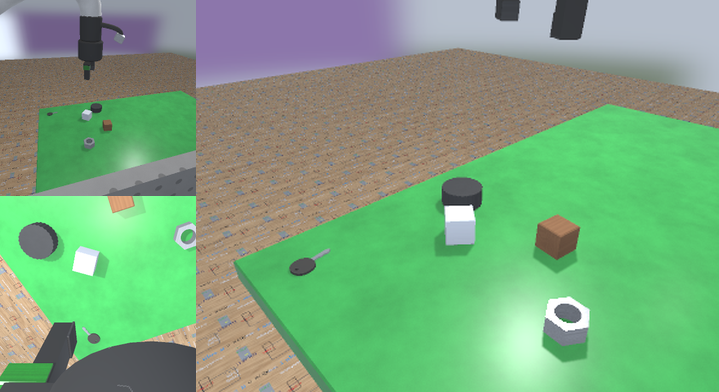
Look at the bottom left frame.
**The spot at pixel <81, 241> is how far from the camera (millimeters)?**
380

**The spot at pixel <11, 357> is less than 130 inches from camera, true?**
Yep.

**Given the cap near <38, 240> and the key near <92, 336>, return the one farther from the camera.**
key

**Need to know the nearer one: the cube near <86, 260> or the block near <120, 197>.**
block

